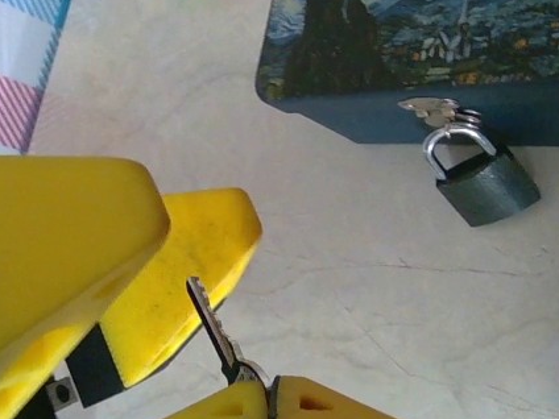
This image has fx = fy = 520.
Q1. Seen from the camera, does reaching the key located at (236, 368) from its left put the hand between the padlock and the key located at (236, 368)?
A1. no

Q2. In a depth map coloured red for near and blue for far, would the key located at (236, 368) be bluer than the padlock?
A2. no

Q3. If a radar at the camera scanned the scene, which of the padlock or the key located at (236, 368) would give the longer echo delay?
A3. the padlock

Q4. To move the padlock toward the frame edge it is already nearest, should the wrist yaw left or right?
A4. left

